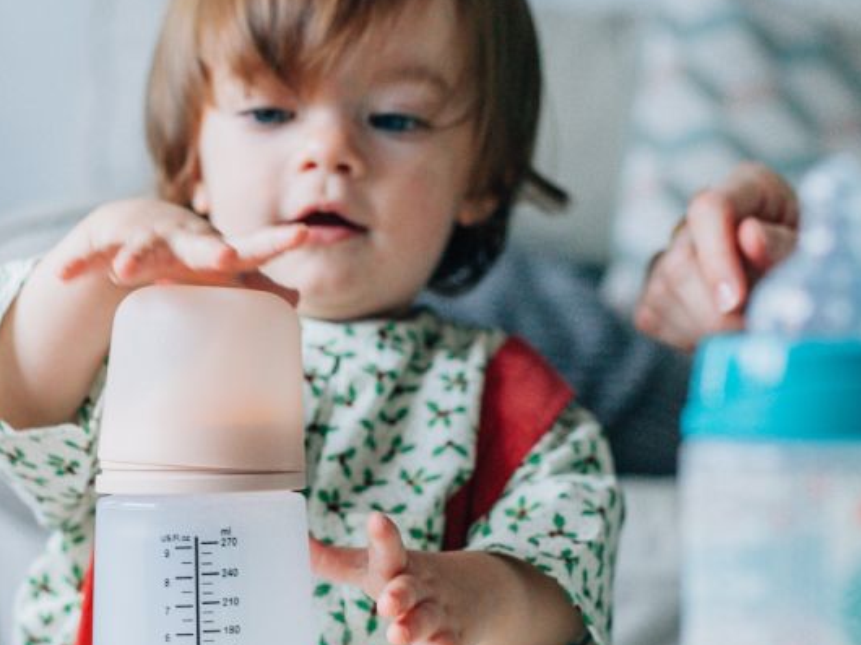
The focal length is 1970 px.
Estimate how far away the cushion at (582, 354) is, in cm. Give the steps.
Opposite edges: (470, 290), (673, 474)
Real span ≈ 28.7 cm
Span in the image = sqrt((673 - 470)^2 + (474 - 290)^2) = 274 px
Distance from the camera = focal length * real span / span in the image = 1970 * 28.7 / 274 = 206.3 cm
